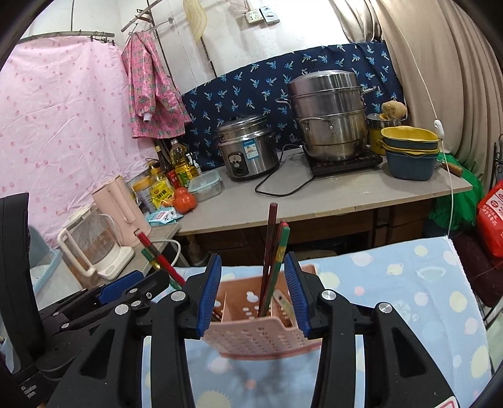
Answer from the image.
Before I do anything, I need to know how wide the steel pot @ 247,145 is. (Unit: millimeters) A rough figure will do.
Looks like 235 mm.
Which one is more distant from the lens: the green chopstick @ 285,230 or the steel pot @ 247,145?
I think the steel pot.
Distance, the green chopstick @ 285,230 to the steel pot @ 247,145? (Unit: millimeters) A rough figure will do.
626 mm or so.
